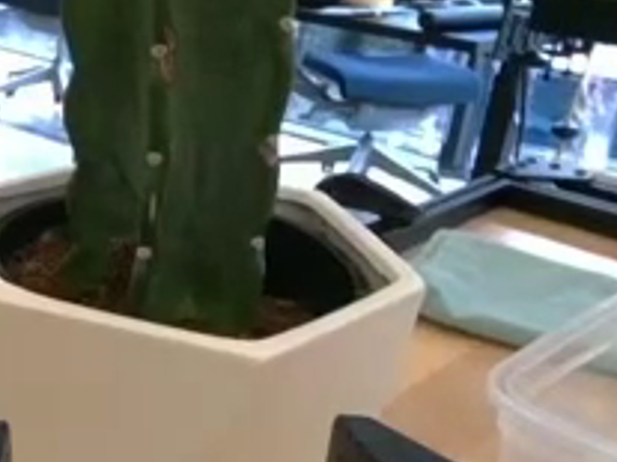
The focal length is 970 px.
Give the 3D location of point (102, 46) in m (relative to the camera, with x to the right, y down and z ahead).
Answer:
(-0.055, -0.049, 0.256)

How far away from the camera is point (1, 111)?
11.312 feet

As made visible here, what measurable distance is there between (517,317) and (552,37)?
65.8 cm

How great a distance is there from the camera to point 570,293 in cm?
66.0

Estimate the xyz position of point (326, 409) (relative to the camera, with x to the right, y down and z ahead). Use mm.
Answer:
(4, 51, 283)

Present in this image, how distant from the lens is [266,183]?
27.3 centimetres

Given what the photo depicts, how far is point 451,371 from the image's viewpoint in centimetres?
56.9

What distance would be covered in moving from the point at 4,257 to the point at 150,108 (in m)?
0.075

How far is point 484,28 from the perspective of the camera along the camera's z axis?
6.335ft

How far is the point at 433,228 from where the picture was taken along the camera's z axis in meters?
0.742

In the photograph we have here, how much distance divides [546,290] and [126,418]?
44.7 cm

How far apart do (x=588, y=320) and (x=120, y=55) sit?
315 millimetres

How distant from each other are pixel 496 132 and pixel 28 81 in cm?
238.6

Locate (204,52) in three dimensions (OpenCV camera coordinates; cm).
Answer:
(-2.7, -4.5, 24.9)

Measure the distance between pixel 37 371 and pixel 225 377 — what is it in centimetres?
5.1

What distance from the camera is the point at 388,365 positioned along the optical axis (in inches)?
11.97

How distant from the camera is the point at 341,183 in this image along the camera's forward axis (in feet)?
2.479

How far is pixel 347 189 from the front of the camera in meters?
0.749
